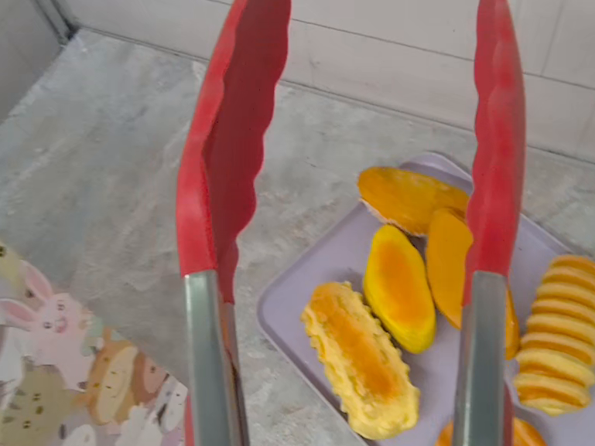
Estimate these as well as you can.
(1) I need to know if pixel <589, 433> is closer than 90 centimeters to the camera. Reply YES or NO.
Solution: YES
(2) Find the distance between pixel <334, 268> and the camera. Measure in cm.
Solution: 53.7
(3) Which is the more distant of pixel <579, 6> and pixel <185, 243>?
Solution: pixel <579, 6>
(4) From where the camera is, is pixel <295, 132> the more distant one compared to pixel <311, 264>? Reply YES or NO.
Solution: YES
